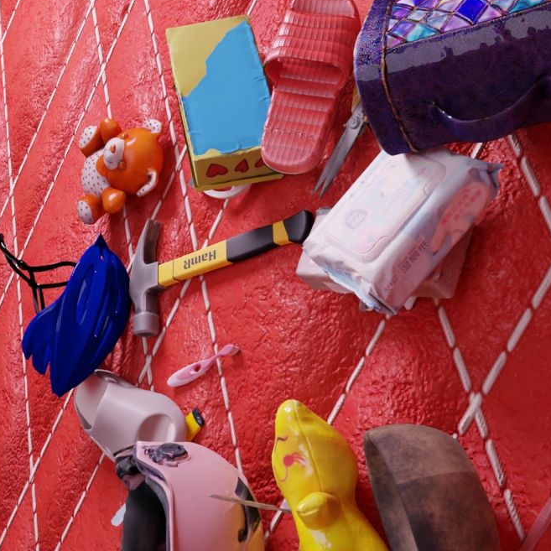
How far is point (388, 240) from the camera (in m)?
0.706
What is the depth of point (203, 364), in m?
1.000
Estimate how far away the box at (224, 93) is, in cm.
100.1
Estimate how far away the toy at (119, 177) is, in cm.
118.1
